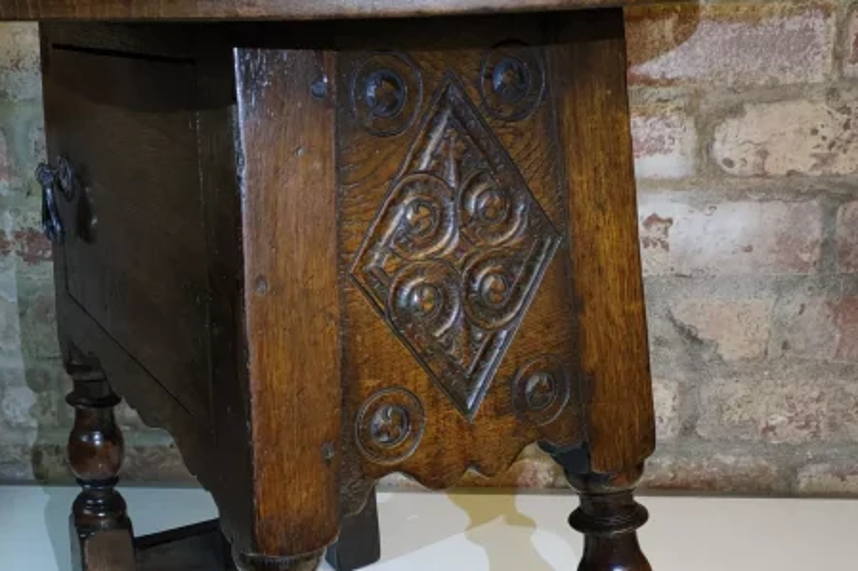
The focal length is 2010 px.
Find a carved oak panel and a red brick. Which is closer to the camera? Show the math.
Carved oak panel: pixel (453, 258), depth ≈ 108.9 cm
Red brick: pixel (836, 138), depth ≈ 164.7 cm
Compare the depths: 108.9 < 164.7
Closer to the camera: carved oak panel
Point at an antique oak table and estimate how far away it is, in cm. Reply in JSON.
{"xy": [356, 342], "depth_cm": 107.2}
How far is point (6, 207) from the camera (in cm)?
178.7
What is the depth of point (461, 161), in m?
1.08
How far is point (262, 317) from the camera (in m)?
1.03
